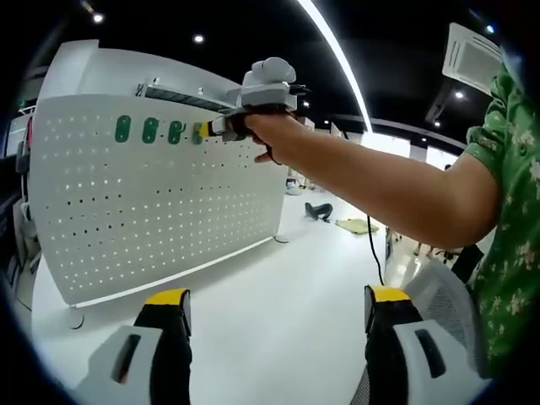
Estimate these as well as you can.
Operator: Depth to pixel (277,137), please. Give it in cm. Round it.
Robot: Approx. 24 cm.
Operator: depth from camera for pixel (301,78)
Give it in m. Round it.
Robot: Approx. 3.08 m.
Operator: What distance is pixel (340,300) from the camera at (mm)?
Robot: Approx. 364 mm.
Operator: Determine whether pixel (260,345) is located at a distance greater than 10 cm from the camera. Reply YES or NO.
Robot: YES.
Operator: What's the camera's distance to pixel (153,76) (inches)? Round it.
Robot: Approx. 64 in.
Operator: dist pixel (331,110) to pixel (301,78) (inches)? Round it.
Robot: Approx. 75 in.
